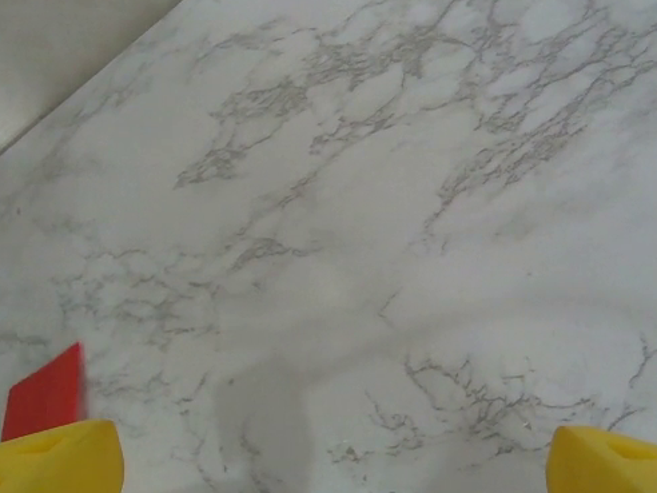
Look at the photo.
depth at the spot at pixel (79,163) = 45.2 centimetres
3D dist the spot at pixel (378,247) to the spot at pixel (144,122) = 24.7 centimetres
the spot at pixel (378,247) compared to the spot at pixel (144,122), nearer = the spot at pixel (378,247)
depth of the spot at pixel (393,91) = 27.8 centimetres
